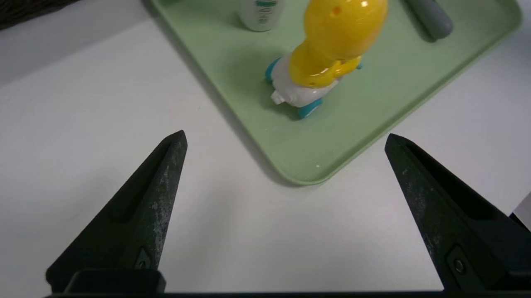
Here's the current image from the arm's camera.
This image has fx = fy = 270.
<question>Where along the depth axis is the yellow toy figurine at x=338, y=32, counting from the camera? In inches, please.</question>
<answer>Depth: 6.4 inches.</answer>
